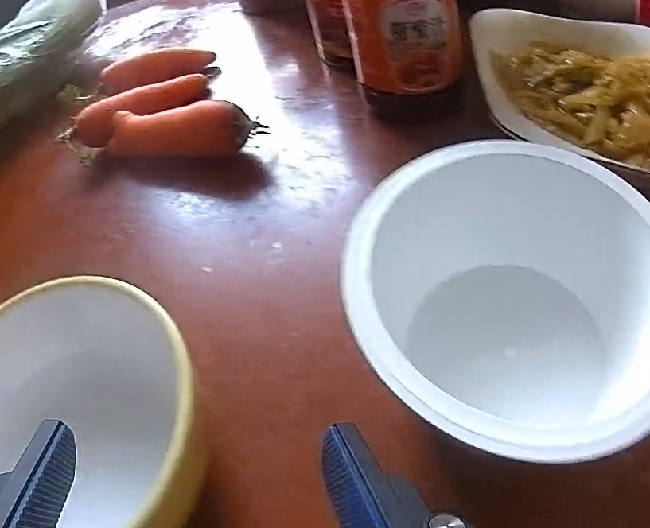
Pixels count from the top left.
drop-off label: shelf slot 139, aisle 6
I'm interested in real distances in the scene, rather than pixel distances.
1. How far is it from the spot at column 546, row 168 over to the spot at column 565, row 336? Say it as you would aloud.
six centimetres
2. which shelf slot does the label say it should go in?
slot 139
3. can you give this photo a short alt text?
two empty containers on a shiny brown table, with carrots, jars and a dish of food behind them.
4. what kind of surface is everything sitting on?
a shiny reddish-brown tabletop
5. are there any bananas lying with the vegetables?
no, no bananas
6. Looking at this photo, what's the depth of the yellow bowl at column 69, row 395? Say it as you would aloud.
seventeen centimetres
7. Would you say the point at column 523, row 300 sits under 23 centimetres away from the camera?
yes
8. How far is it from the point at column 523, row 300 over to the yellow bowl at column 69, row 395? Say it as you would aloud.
eighteen centimetres
